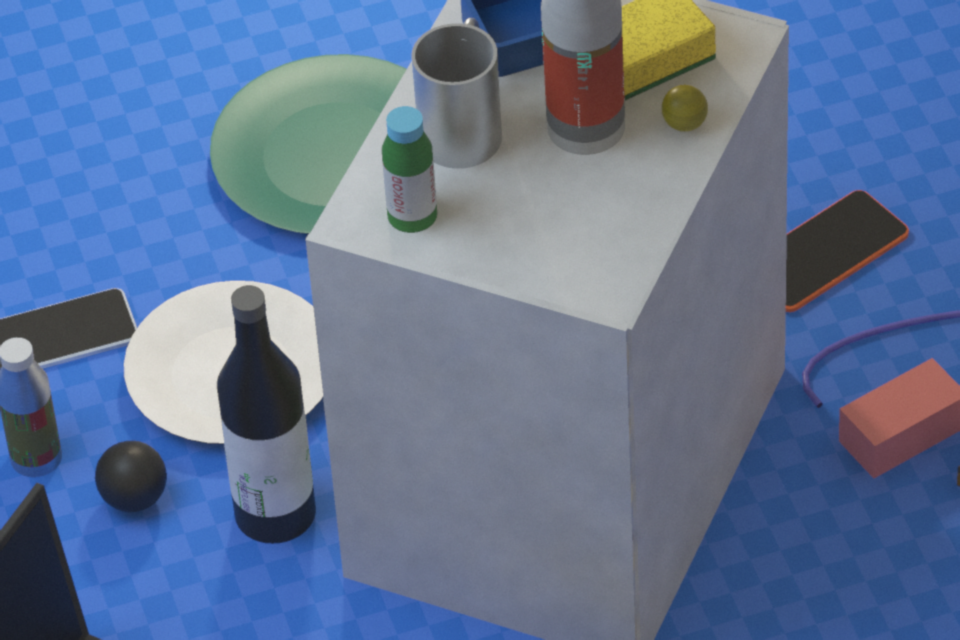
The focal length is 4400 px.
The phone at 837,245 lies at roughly 425 cm from the camera.
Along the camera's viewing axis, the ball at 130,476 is 404 cm out.
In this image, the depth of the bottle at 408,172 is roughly 362 cm.
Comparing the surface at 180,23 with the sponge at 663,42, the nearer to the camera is the sponge at 663,42.
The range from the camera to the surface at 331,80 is 443 cm.
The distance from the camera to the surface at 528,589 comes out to 392 cm.
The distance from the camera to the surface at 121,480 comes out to 404 cm.
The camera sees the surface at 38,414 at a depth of 406 cm.
